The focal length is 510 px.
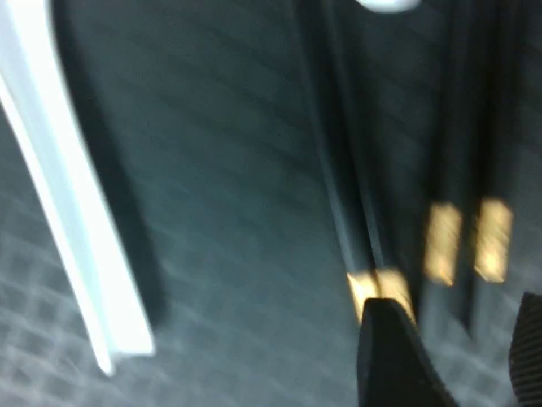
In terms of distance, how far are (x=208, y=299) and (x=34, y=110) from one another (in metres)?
0.069

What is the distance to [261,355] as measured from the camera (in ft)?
0.499

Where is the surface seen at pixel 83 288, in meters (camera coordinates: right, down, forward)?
(-0.049, 0.022, 0.131)

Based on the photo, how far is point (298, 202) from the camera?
0.145 meters

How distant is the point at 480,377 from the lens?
157 millimetres

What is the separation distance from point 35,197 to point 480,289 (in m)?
0.131

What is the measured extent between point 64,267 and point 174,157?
0.044 meters

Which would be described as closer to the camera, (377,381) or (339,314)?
(377,381)

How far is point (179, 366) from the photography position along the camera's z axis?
150 millimetres

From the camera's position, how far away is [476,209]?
0.487 ft

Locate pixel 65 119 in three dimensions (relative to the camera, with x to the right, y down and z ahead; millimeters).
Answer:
(-52, -21, 129)

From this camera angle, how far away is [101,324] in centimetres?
13.5

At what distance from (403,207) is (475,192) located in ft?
0.067

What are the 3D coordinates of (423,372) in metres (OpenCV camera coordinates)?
(0.027, 0.030, 0.090)

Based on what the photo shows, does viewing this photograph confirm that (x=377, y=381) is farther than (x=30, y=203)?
No

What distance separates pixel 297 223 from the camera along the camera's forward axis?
0.146 meters

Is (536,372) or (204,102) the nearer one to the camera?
(536,372)

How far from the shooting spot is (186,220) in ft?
0.476

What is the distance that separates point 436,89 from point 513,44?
2.4cm

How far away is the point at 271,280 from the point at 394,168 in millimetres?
48

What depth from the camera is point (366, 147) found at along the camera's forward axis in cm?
14.4
